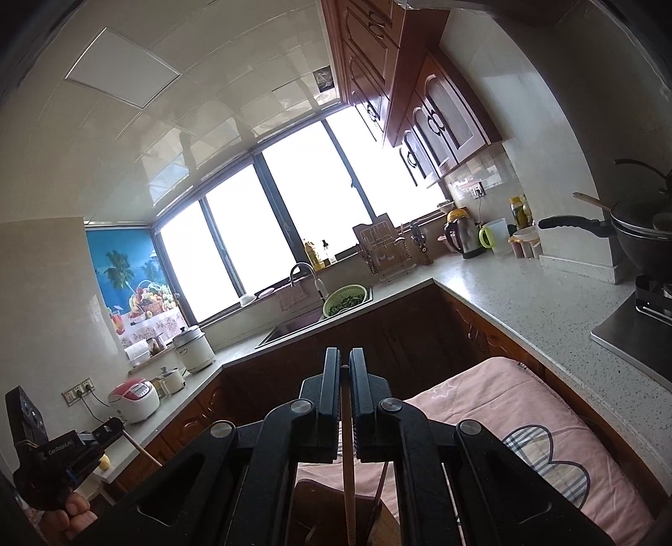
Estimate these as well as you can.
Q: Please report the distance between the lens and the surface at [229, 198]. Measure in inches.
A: 86.2
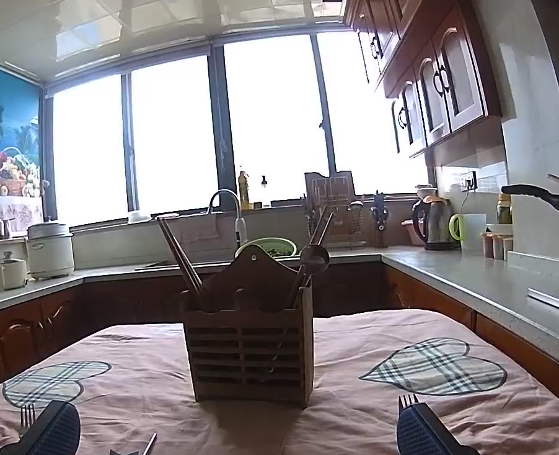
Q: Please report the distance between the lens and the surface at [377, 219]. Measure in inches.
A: 83.2
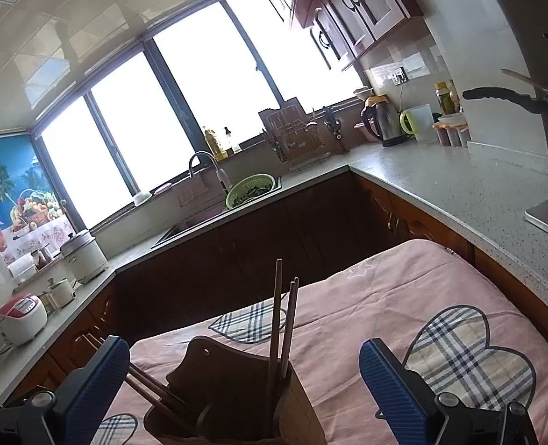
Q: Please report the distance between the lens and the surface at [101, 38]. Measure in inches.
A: 59.3
